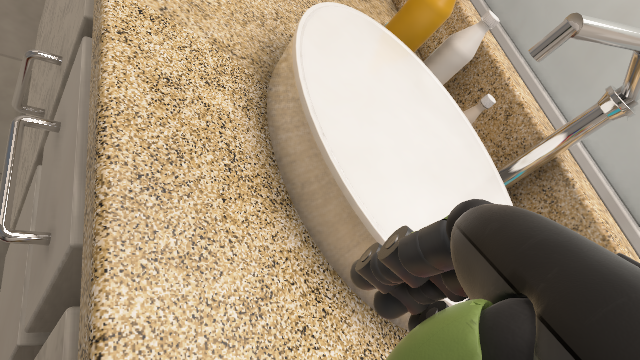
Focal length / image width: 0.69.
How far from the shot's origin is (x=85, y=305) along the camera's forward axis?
35.5 cm

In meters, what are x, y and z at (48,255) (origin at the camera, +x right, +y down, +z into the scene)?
(-0.326, 0.091, 0.539)

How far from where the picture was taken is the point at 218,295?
1.315 ft

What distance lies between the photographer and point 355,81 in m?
0.60

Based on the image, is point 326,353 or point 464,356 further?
point 326,353

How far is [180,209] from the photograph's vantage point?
42.8cm

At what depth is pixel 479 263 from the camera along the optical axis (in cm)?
10.4

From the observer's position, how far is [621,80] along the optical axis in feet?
3.90

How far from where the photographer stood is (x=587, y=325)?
68 mm

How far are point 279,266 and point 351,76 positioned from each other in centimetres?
28.0

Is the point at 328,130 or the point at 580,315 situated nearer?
the point at 580,315

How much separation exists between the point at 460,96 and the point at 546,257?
0.93 metres

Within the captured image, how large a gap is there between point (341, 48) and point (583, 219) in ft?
1.57

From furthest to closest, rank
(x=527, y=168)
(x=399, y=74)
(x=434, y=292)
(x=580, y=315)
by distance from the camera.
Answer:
(x=527, y=168)
(x=399, y=74)
(x=434, y=292)
(x=580, y=315)

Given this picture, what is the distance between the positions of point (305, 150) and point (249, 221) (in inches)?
3.95

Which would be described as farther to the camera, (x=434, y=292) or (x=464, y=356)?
(x=434, y=292)

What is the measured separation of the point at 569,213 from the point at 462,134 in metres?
0.23

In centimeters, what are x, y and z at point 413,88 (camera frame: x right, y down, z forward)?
(14.7, -14.4, 70.6)

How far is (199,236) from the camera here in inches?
16.67

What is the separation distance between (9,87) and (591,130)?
1.54m

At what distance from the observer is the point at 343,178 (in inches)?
17.97

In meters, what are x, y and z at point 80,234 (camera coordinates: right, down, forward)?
(-0.243, 0.055, 0.455)

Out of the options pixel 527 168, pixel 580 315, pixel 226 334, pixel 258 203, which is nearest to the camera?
pixel 580 315
